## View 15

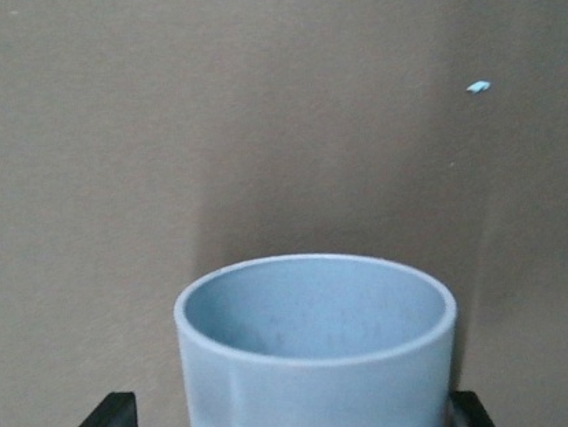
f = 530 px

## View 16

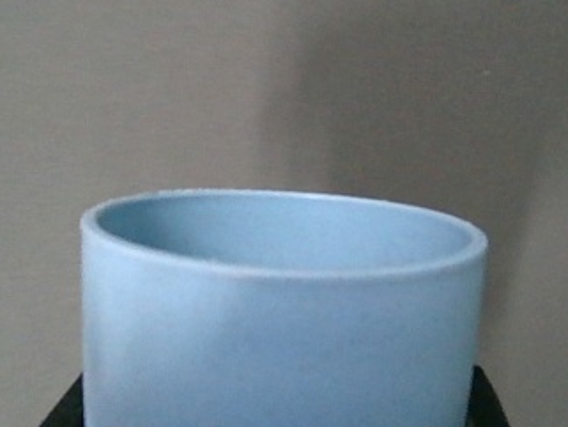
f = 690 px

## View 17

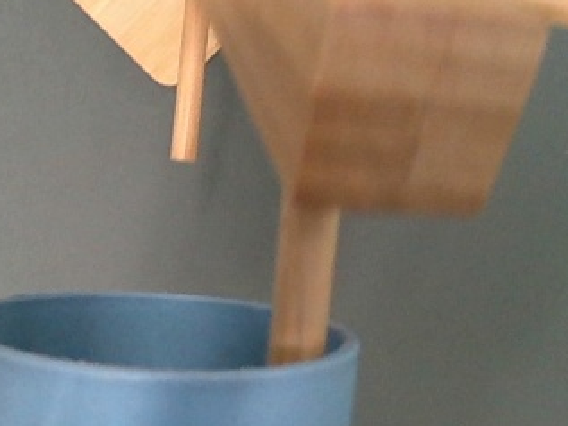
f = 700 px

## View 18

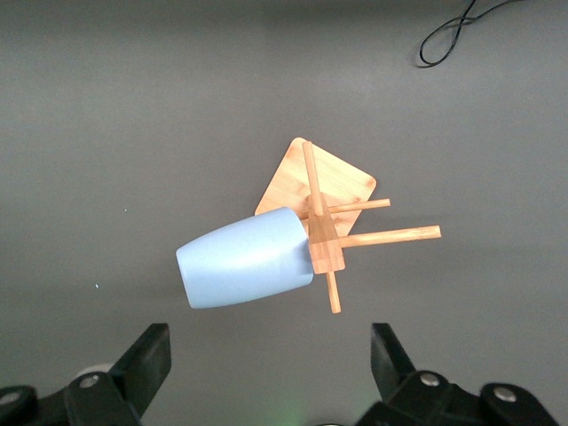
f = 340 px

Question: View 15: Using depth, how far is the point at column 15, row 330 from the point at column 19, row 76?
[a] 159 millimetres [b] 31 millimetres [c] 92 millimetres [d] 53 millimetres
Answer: c

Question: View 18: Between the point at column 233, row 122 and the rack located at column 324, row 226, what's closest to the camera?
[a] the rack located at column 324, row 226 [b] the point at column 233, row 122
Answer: a

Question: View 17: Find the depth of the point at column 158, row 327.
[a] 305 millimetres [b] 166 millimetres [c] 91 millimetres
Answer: b

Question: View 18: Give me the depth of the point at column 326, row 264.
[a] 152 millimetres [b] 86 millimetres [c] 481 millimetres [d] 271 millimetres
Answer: d

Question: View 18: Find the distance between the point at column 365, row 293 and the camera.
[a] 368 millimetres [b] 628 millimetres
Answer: b

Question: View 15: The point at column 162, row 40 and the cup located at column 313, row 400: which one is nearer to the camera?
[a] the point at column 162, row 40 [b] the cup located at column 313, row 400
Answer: b

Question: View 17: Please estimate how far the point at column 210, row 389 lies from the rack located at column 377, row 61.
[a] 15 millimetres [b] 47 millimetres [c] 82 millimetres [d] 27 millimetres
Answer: b

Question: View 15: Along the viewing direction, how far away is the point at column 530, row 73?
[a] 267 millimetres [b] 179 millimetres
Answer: b

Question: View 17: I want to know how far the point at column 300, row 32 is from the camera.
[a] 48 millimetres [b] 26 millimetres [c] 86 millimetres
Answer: c

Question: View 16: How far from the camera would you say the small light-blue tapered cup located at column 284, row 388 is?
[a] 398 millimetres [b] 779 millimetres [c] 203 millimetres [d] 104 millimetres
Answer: d

